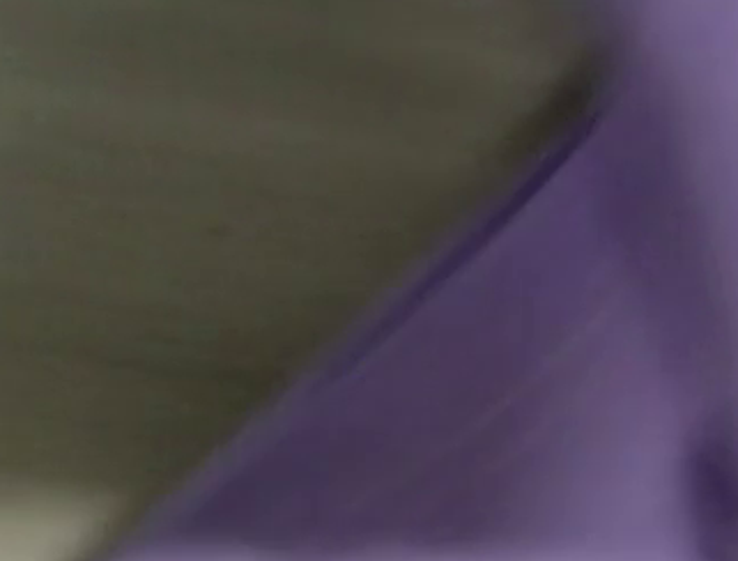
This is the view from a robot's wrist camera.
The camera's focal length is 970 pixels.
> i need the depth for the spot at (405,433)
About 10.5 centimetres.
> Out of the spot at (690,500) and the spot at (539,88), which one is the farther away?
The spot at (690,500).
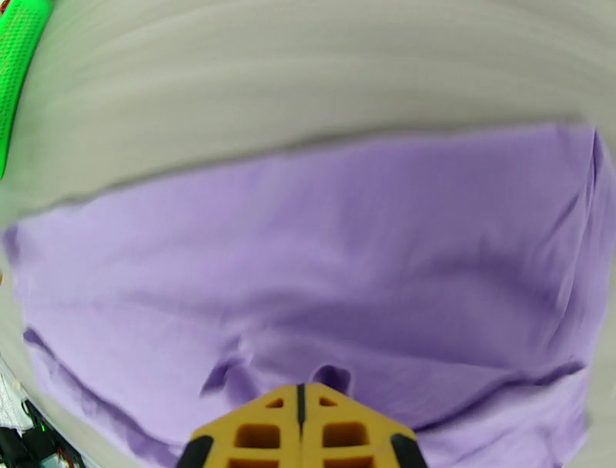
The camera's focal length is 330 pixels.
> i need the depth for the spot at (82,387)
About 25.7 centimetres.
> Out of the spot at (88,305) and the spot at (231,175), which one is the farther away?
The spot at (88,305).
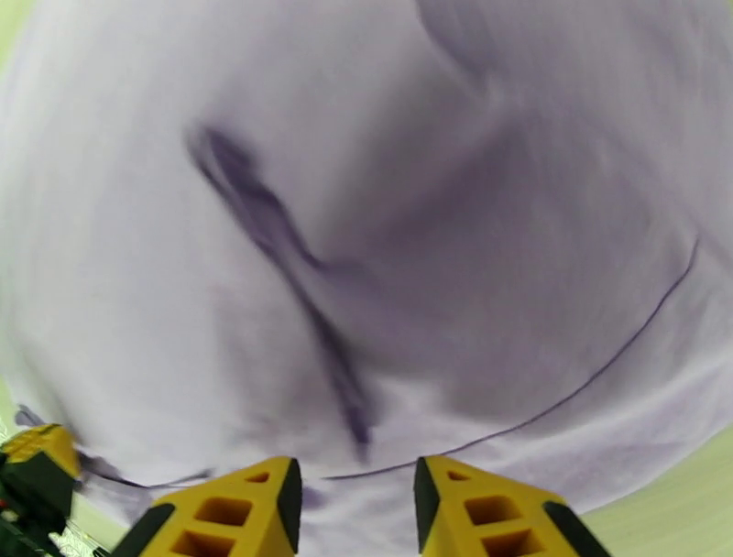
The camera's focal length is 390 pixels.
> i need the depth for the spot at (401,278)
About 10.1 centimetres.
> Out of the spot at (199,169) and the spot at (340,540), which one is the farther away?
The spot at (340,540).
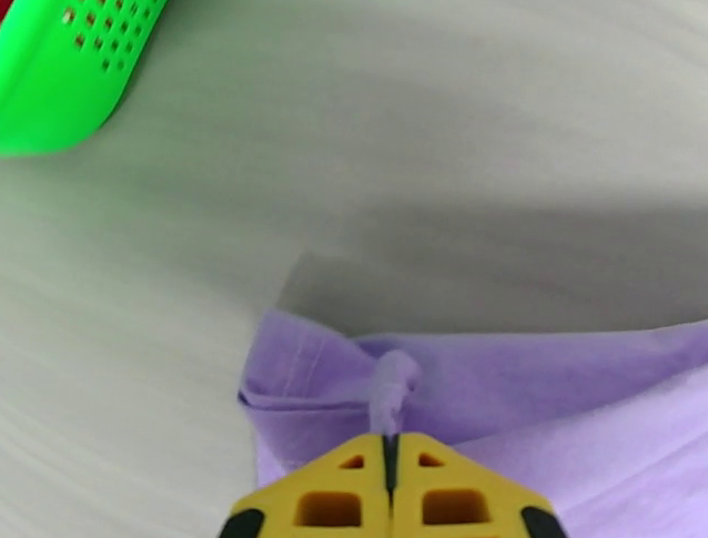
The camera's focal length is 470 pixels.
> i need the depth for the spot at (492,249)
About 15.6 centimetres.
> Out of the spot at (495,486) and the spot at (491,276), which one is the farther away?
The spot at (491,276).
